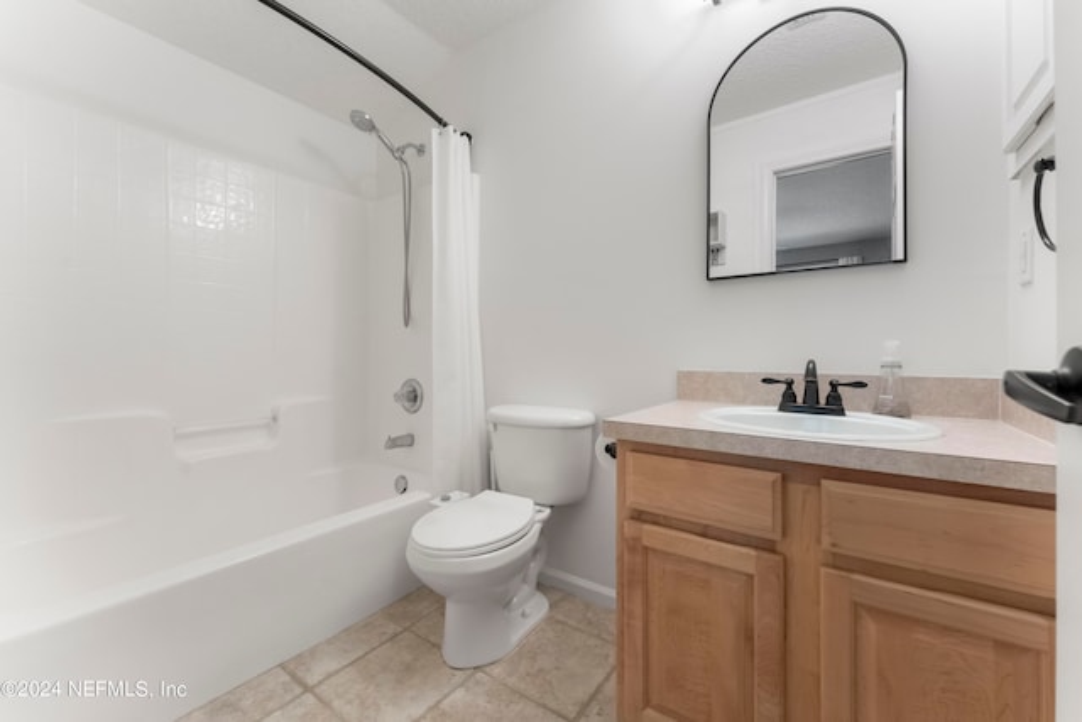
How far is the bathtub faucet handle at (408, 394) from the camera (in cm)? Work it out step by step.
Opposite edges: (412, 378), (412, 414)
Real span ≈ 18.7 cm
Span in the image = 414 - 378 = 36 px
Focal length ≈ 430 px
Depth = focal length * real span / span in the image = 430 * 18.7 / 36 = 223.4 cm
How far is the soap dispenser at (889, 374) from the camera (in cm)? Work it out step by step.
Opposite edges: (898, 340), (889, 416)
Real span ≈ 19.6 cm
Span in the image = sqrt((898 - 889)^2 + (416 - 340)^2) = 77 px
Depth = focal length * real span / span in the image = 430 * 19.6 / 77 = 109.5 cm
